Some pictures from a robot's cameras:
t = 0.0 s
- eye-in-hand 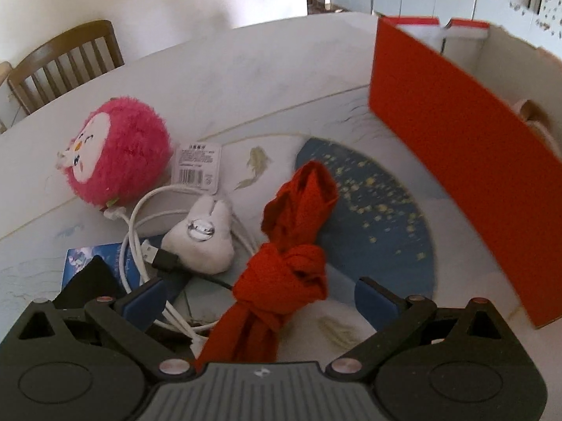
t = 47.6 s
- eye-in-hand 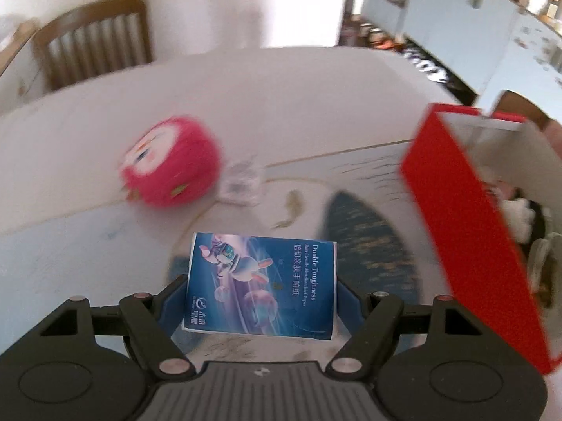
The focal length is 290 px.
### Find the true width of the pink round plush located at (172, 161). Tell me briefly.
Somewhere near 8.9 centimeters.

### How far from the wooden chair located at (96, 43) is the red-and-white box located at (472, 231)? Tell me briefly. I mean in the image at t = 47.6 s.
Estimated: 119.8 centimeters.

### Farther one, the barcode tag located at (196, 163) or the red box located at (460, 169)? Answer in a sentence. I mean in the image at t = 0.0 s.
It would be the barcode tag.

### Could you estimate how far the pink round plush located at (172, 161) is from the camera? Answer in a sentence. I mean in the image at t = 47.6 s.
It's roughly 23.6 centimeters from the lens.

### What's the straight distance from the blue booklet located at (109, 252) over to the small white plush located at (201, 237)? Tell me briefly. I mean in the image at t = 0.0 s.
Roughly 7.3 centimeters in a straight line.

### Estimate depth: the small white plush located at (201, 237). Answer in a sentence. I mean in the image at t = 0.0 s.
I'd estimate 19.3 centimeters.

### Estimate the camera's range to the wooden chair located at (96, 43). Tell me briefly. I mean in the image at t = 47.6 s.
About 83.0 centimeters from the camera.

